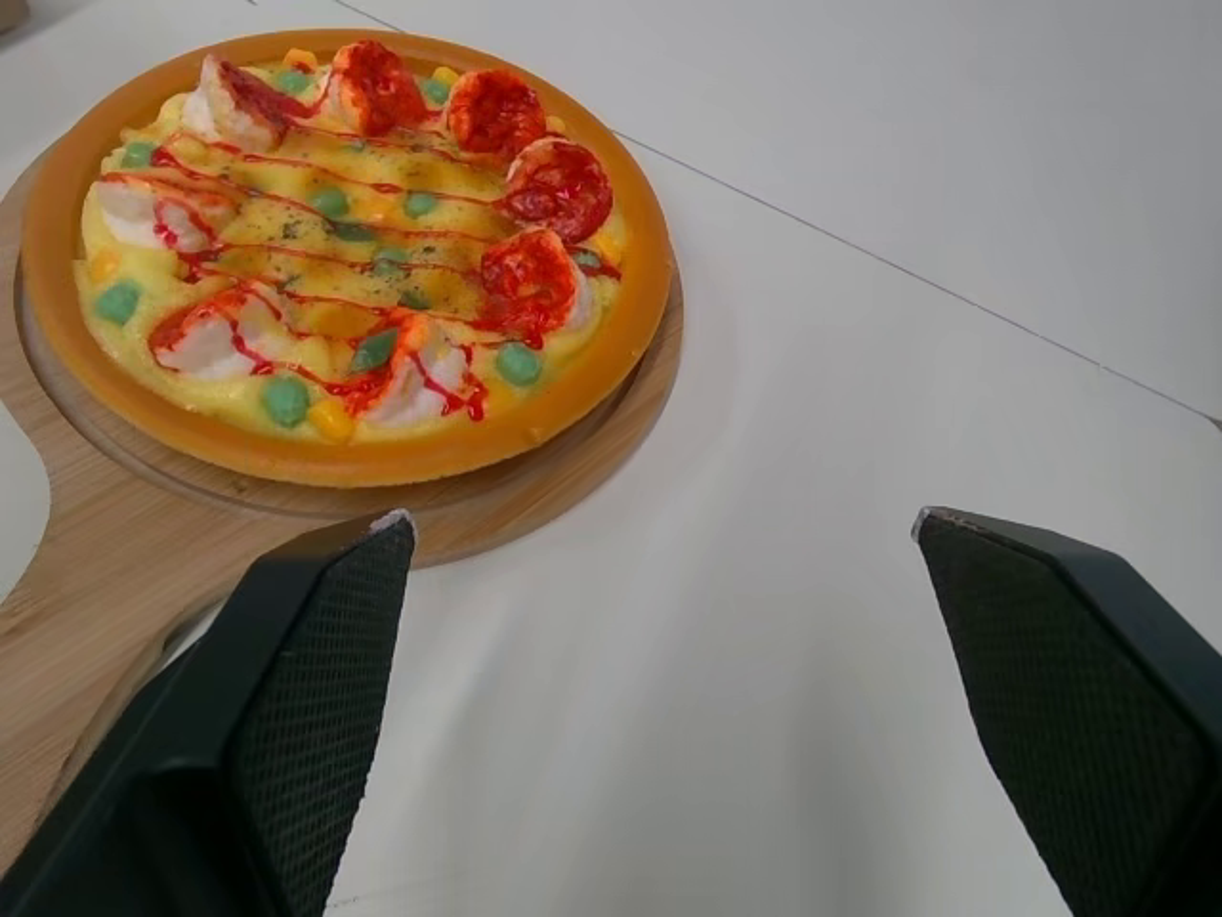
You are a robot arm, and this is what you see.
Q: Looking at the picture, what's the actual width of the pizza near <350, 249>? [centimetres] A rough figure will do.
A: 14 cm
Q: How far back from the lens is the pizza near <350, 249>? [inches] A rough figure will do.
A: About 8 in.
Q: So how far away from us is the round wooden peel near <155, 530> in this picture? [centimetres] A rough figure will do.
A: Depth: 17 cm.
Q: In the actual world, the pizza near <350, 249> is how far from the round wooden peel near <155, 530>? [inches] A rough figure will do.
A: 3 in
